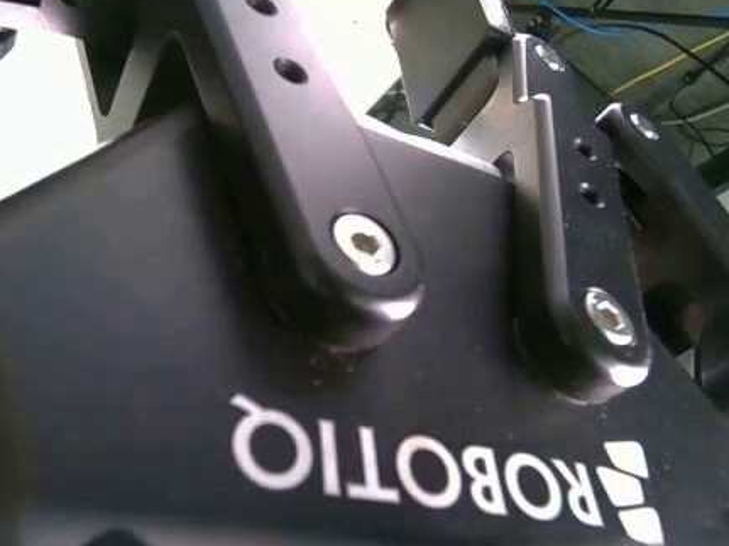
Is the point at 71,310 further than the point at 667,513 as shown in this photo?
No

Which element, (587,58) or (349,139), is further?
(587,58)

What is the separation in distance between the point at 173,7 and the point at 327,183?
0.040 m

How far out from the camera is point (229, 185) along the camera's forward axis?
0.081 metres

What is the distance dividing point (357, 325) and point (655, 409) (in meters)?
0.052

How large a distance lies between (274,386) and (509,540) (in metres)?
0.031

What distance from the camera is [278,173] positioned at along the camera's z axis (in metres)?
0.076

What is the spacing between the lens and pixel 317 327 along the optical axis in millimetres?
72

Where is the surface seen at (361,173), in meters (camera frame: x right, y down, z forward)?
(-0.001, -0.012, 0.084)

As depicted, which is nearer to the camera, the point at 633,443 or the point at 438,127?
the point at 633,443

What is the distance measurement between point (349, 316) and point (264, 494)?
2.0 cm

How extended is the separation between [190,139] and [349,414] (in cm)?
4.0

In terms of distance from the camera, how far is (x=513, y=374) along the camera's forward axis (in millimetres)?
87

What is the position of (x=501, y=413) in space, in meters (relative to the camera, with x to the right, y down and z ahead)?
(0.017, 0.017, 0.082)

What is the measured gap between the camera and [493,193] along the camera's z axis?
10.8cm

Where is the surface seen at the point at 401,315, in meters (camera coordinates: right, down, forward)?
(0.004, 0.005, 0.074)

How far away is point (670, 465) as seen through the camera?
0.093 m

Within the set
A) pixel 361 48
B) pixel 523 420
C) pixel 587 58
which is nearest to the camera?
pixel 523 420

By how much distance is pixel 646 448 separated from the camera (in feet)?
0.302

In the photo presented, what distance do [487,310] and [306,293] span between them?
0.031 m

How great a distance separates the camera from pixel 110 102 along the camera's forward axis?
119 mm

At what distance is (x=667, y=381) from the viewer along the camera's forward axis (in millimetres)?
104

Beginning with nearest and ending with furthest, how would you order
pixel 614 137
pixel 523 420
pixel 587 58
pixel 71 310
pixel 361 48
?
pixel 71 310
pixel 523 420
pixel 614 137
pixel 361 48
pixel 587 58
